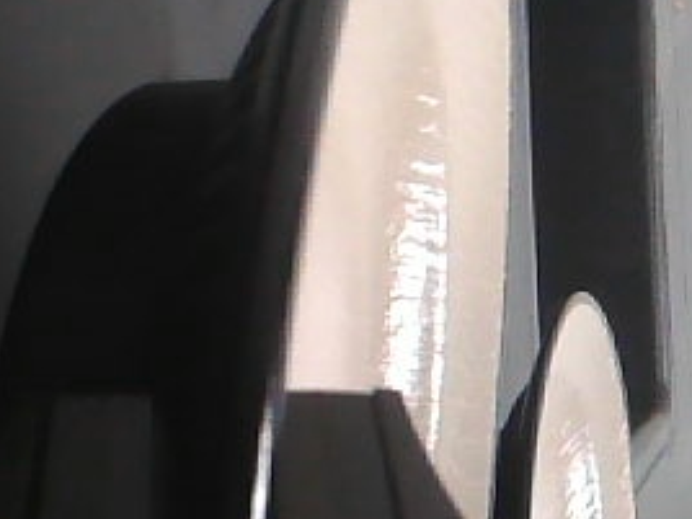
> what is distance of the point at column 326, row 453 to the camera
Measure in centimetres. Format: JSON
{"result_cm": 10.1}
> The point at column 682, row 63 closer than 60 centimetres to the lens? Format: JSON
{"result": false}
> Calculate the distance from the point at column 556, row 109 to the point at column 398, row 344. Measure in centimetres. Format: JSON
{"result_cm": 85.0}
